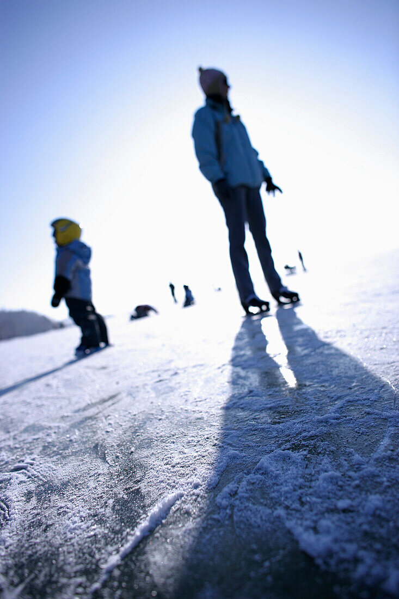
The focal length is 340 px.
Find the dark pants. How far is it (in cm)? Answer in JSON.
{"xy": [257, 224], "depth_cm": 242.3}
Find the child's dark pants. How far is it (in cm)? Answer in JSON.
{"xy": [88, 322], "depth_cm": 267.3}
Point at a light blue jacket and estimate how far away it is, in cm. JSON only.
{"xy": [226, 148], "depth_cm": 226.9}
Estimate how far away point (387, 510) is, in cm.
60.8
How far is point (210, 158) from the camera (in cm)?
214.7
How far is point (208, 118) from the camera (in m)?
2.24
